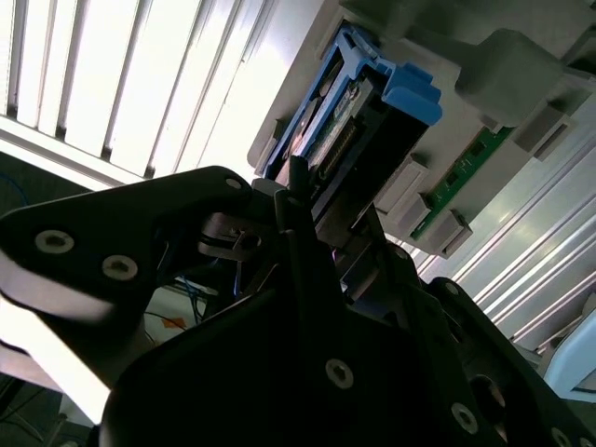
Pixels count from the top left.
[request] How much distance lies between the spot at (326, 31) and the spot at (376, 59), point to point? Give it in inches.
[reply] Roughly 5.1 inches.
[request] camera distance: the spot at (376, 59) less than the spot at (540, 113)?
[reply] Yes.
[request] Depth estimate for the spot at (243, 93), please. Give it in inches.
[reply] Roughly 11.4 inches.
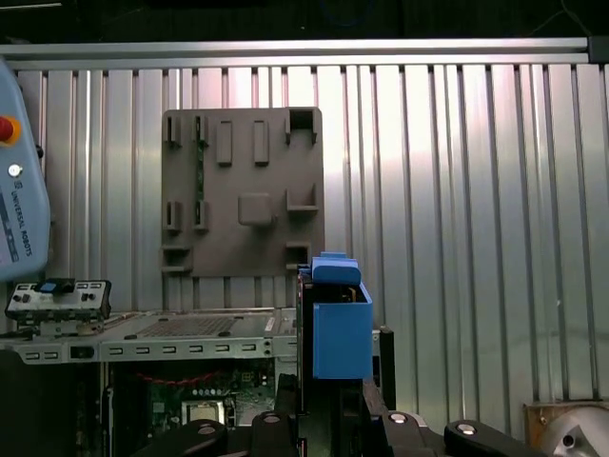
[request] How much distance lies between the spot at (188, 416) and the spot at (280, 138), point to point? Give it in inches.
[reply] Roughly 14.2 inches.
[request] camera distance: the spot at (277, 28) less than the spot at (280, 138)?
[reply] No.
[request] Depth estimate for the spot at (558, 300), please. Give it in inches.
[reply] Roughly 19.4 inches.
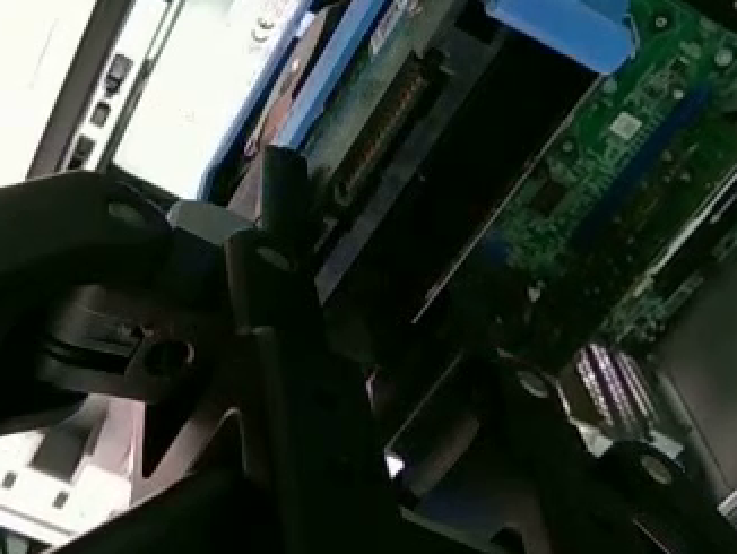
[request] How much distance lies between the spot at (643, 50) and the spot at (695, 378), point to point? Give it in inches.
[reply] Roughly 7.1 inches.
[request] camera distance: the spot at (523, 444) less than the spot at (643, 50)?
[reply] Yes.
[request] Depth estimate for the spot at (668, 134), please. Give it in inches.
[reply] Roughly 18.6 inches.
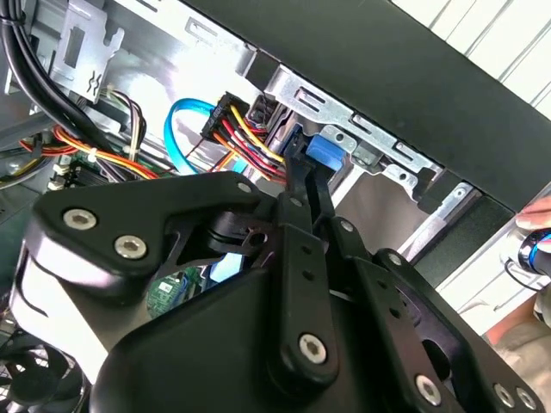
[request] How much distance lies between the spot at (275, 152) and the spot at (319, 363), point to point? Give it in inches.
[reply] Roughly 4.5 inches.
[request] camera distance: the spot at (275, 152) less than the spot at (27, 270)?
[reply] No.
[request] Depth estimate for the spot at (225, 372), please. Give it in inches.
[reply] Roughly 2.4 inches.
